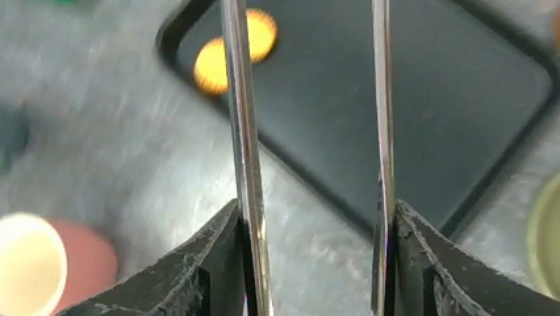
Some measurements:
approach-axis distance from the fingertips to the black tray near (x=476, y=82): 27 cm.
L/R of the black tray near (x=476, y=82) w.r.t. gripper: Right.
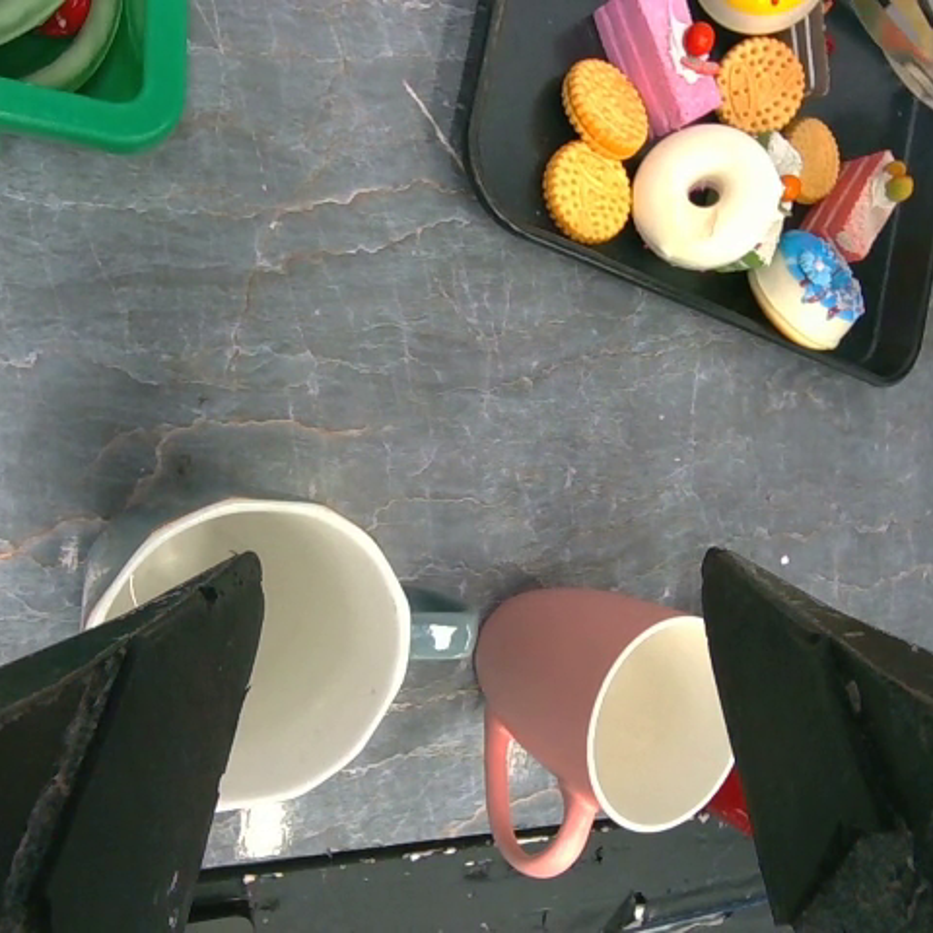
approach-axis distance from the fingertips to the cake slice near (x=640, y=30): 30 cm.
L/R of the cake slice near (x=640, y=30) w.r.t. gripper: Right.
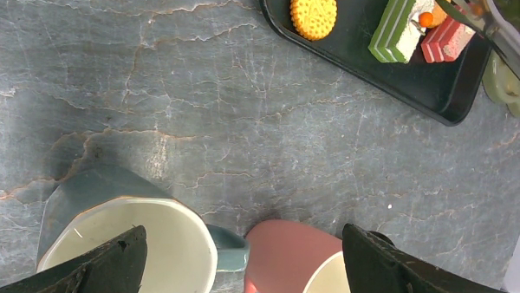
approach-axis distance from the fingertips to the pink mug near (x=295, y=268): 4 cm.
L/R of the pink mug near (x=295, y=268) w.r.t. gripper: Right.
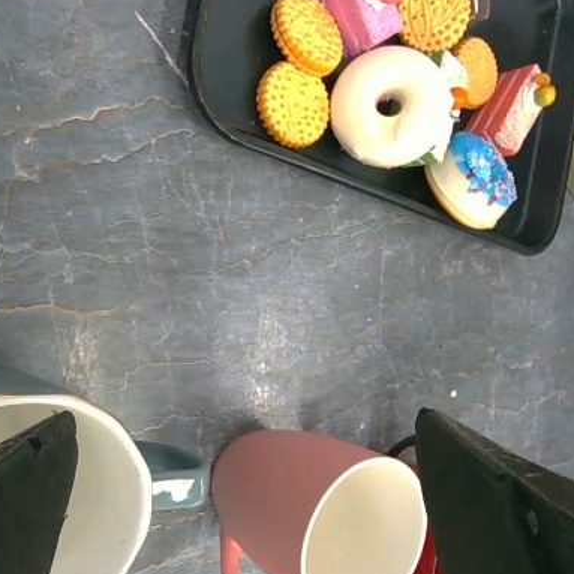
approach-axis distance from the fingertips to the cake slice near (x=367, y=21): 27 cm.
L/R of the pink mug near (x=310, y=520) w.r.t. gripper: Right.
